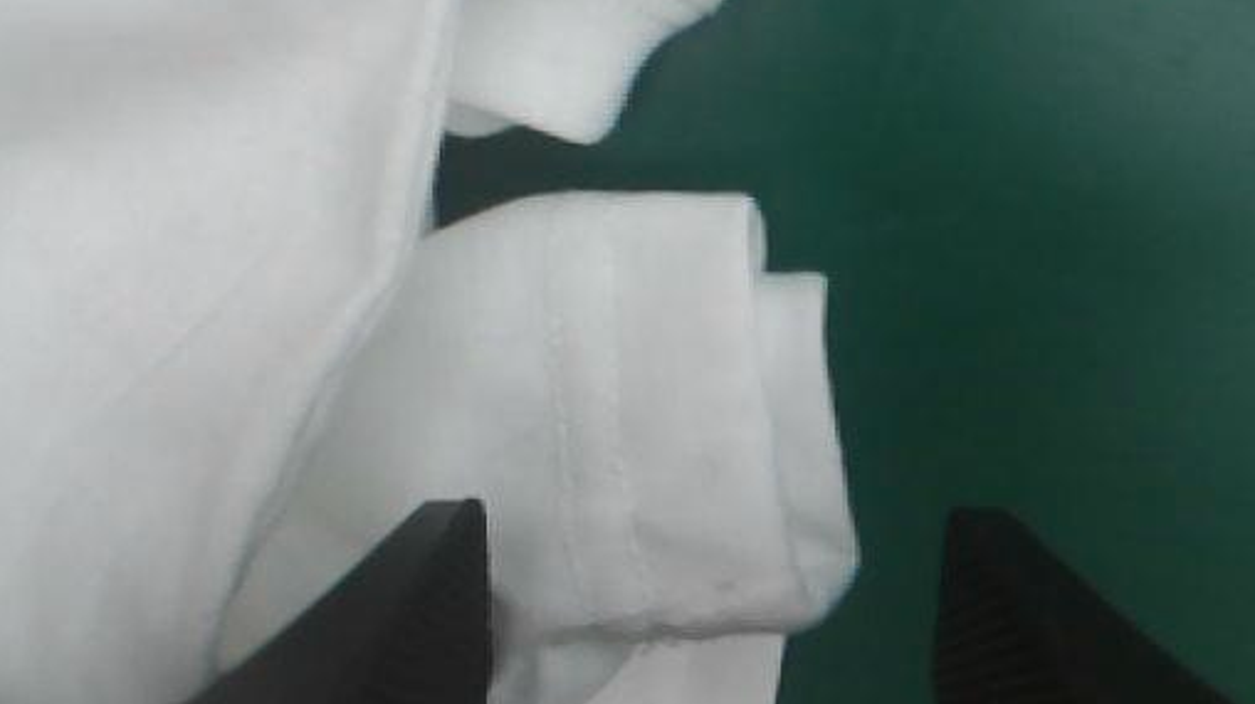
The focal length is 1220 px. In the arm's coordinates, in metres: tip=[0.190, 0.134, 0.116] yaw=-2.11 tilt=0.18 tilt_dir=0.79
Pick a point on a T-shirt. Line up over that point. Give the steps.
T-shirt: at (653, 453)
Spot straight below the gripper: (727, 538)
Offset right in the image ≈ -0.008 m
Offset up in the image ≈ 0.009 m
Image right, in the arm's axes = (cos(yaw), sin(yaw)) = (cos(-2.11), sin(-2.11)) = (-0.513, -0.858)
Image up, in the arm's axes = (-sin(yaw), cos(yaw)) = (0.858, -0.513)
Move = offset right × image right + offset up × image up = -0.008 × (-0.513, -0.858) + 0.009 × (0.858, -0.513) = (0.012, 0.002) m
New position = tip + move = (0.190, 0.134) + (0.012, 0.002) = (0.202, 0.136) m
Distance to move = √(0.012² + 0.002²) = 0.012 m
Already lined up (within 0.02 m)? 0.012 < 0.02, so yes
